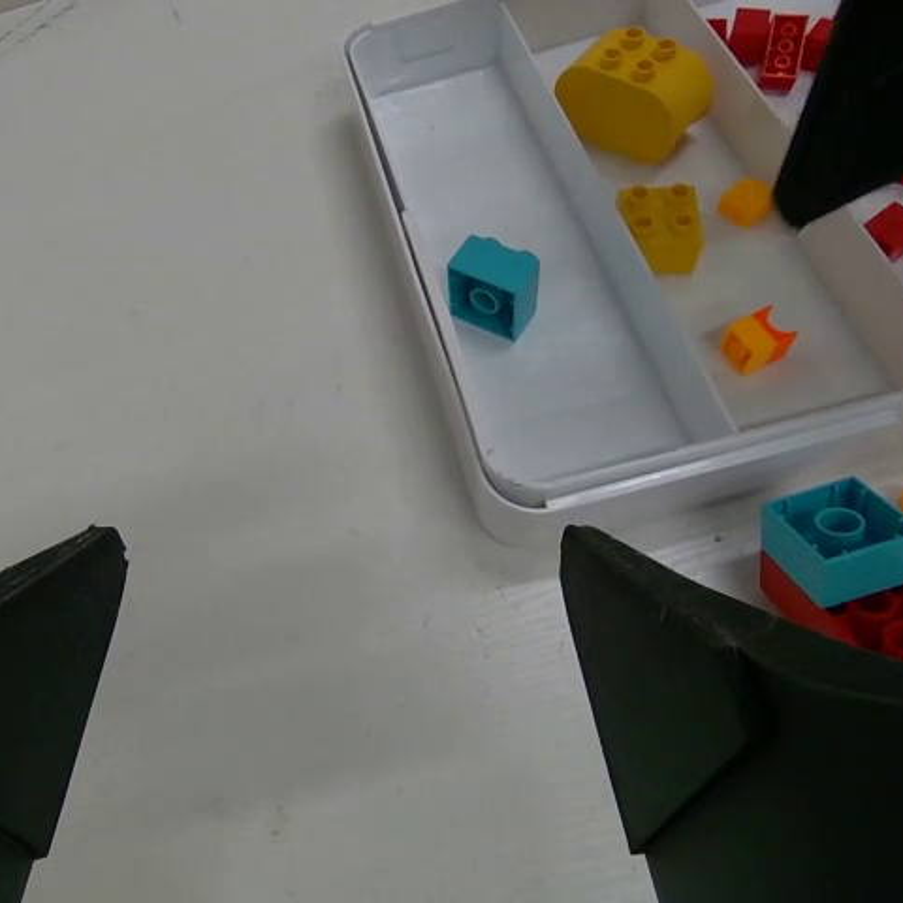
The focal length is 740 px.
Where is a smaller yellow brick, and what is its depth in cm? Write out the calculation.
Location: (745, 202)
Edge pixels: (730, 219), (764, 185)
Size in pixels = sqrt((764 - 730)**2 + (219 - 185)**2) = 48 px
Actual size ~ 2.0 cm
Depth = focal length * actual size / size in pixels = 740 * 2.0 / 48 = 30.8 cm
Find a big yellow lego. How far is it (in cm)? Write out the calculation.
Location: (663, 215)
Edge pixels: (661, 187), (661, 273)
Size in pixels = 273 - 187 = 86 px
Actual size ~ 3.6 cm
Depth = focal length * actual size / size in pixels = 740 * 3.6 / 86 = 31.0 cm
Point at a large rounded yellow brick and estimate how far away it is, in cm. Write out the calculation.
Location: (636, 89)
Edge pixels: (587, 52), (683, 133)
Size in pixels = sqrt((683 - 587)**2 + (133 - 52)**2) = 126 px
Actual size ~ 5.6 cm
Depth = focal length * actual size / size in pixels = 740 * 5.6 / 126 = 32.9 cm
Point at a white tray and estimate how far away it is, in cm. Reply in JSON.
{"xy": [612, 418], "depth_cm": 28.3}
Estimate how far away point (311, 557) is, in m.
0.285
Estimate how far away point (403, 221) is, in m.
0.298
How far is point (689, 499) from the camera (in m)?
0.256
